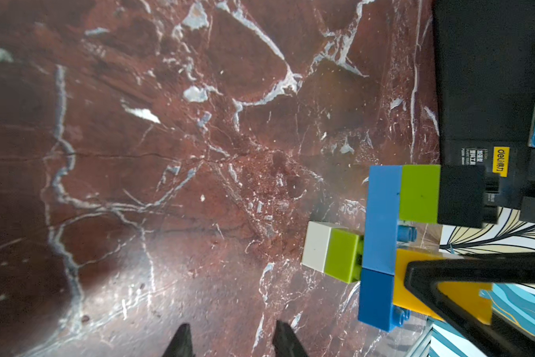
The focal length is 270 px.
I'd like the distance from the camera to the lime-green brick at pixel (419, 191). roughly 16.0 centimetres
